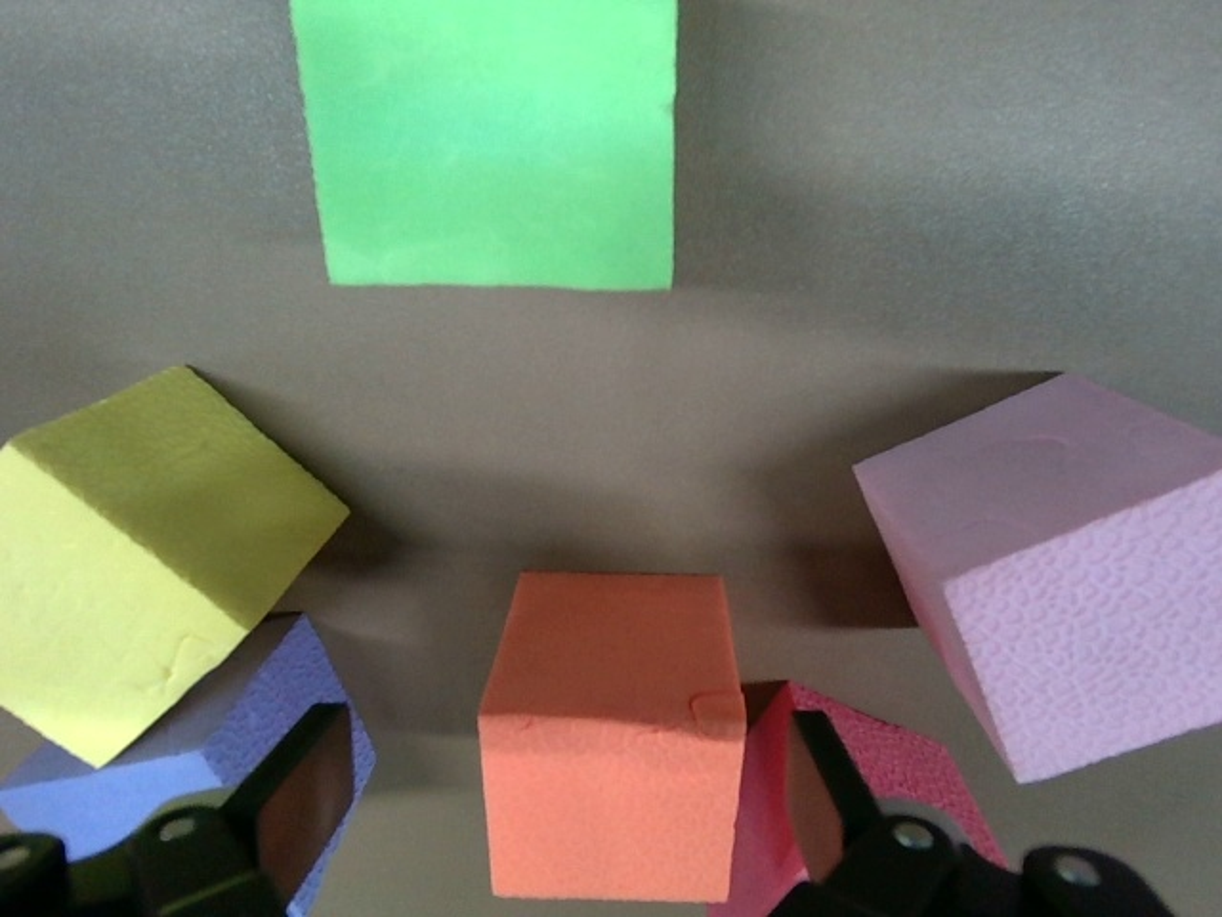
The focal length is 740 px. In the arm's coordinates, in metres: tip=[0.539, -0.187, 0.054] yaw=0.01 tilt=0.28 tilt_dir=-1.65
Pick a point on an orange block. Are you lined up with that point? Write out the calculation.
Orange block: pixel (611, 734)
Where the gripper would land: (570, 746)
Offset right in the image ≈ 0.009 m
Offset up in the image ≈ 0.004 m
Image right, in the arm's axes = (cos(yaw), sin(yaw)) = (cos(0.01), sin(0.01)) = (1.000, 0.010)
Image up, in the arm's axes = (-sin(yaw), cos(yaw)) = (-0.010, 1.000)
Move = offset right × image right + offset up × image up = 0.009 × (1.000, 0.010) + 0.004 × (-0.010, 1.000) = (0.009, 0.004) m
New position = tip + move = (0.539, -0.187) + (0.009, 0.004) = (0.548, -0.183) m
Distance to move = √(0.009² + 0.004²) = 0.010 m
Lined up (within 0.02 m)? 0.010 < 0.02, so yes
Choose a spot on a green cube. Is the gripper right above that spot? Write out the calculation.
Green cube: pixel (497, 134)
Where the gripper would land: (570, 746)
Offset right in the image ≈ -0.007 m
Offset up in the image ≈ 0.124 m
Image right, in the arm's axes = (cos(yaw), sin(yaw)) = (cos(0.01), sin(0.01)) = (1.000, 0.010)
Image up, in the arm's axes = (-sin(yaw), cos(yaw)) = (-0.010, 1.000)
Move = offset right × image right + offset up × image up = -0.007 × (1.000, 0.010) + 0.124 × (-0.010, 1.000) = (-0.008, 0.124) m
New position = tip + move = (0.539, -0.187) + (-0.008, 0.124) = (0.531, -0.063) m
Distance to move = √((-0.008)² + 0.124²) = 0.124 m
Lined up (within 0.02 m)? 0.124 ≥ 0.02, so no
